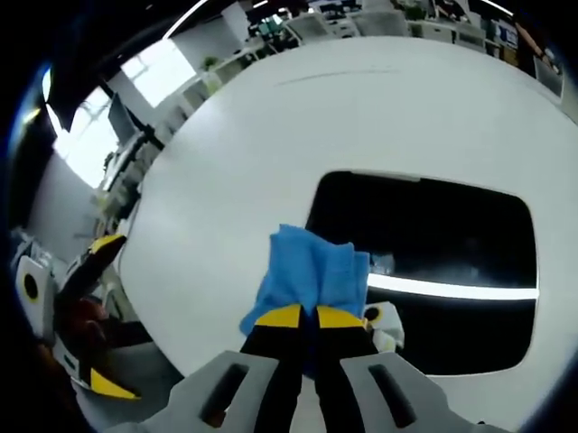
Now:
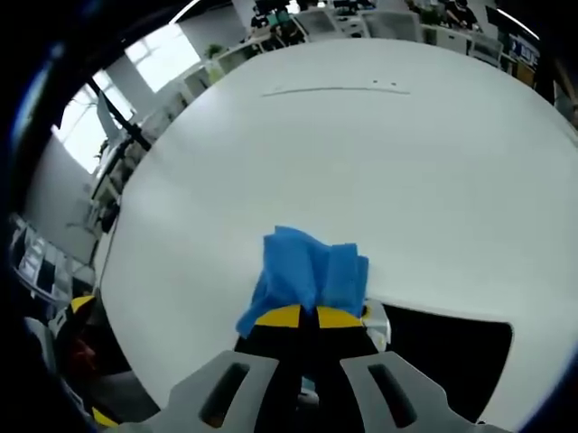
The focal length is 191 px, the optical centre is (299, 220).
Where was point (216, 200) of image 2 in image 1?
[260, 147]
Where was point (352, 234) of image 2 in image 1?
[382, 144]
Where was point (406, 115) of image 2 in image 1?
[402, 84]
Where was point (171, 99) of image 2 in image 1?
[170, 113]
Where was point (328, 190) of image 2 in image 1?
[356, 125]
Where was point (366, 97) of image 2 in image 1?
[369, 76]
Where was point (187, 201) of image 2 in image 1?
[228, 157]
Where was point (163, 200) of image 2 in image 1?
[197, 166]
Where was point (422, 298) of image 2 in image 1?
[445, 175]
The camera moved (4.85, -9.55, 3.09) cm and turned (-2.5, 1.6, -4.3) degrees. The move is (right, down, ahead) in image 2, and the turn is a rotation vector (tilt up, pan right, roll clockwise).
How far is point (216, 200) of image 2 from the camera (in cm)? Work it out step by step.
Match in image 1: (260, 147)
Lens distortion: too large to triangulate
Depth by eye: about 21.8 cm
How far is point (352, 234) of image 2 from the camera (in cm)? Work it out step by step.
Match in image 1: (382, 144)
Lens distortion: too large to triangulate
Depth by eye: about 15.0 cm
